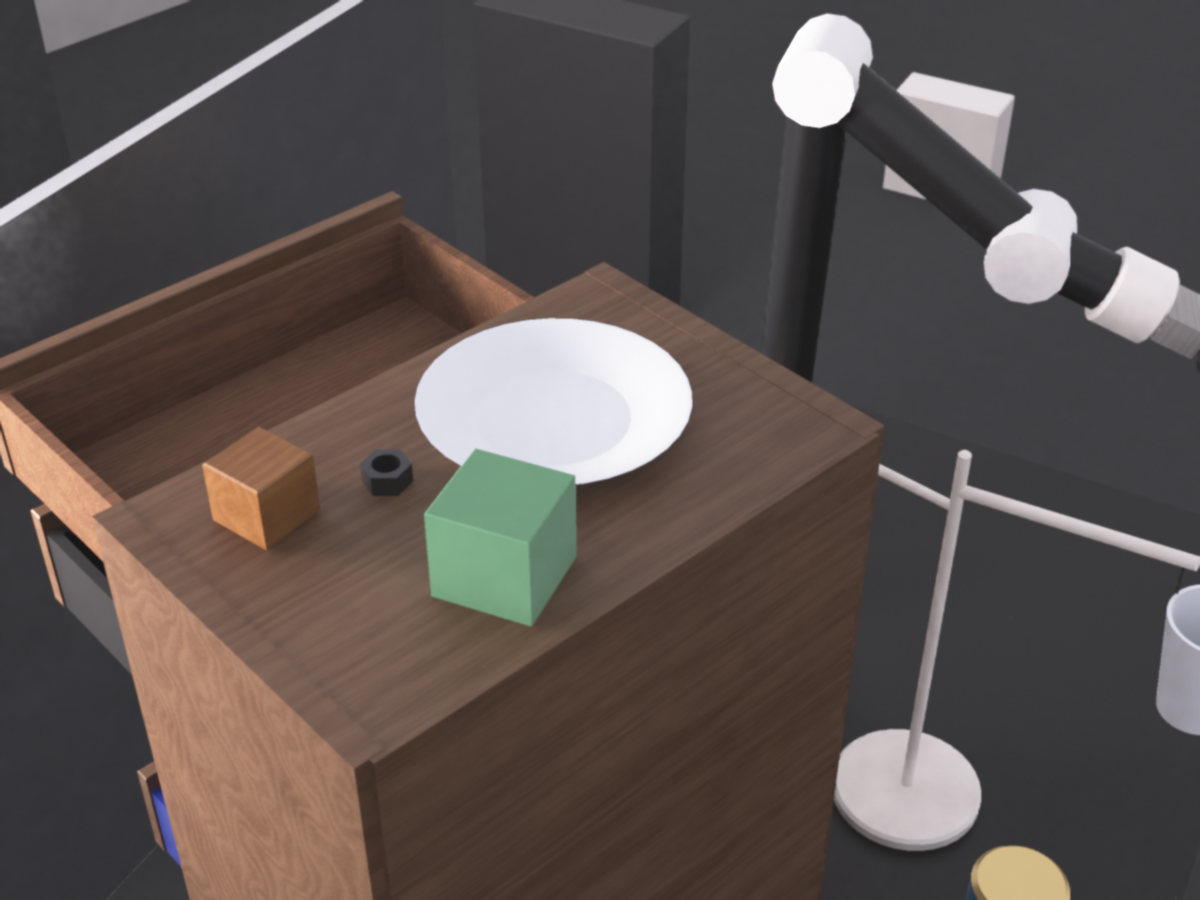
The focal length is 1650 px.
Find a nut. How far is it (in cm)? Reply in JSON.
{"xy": [386, 472], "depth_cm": 96.0}
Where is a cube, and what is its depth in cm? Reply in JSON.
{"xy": [502, 536], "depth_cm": 83.0}
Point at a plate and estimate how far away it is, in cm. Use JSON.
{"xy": [556, 397], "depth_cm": 101.0}
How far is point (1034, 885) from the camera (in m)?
1.255
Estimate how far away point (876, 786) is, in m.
1.452
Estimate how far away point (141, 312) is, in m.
1.131
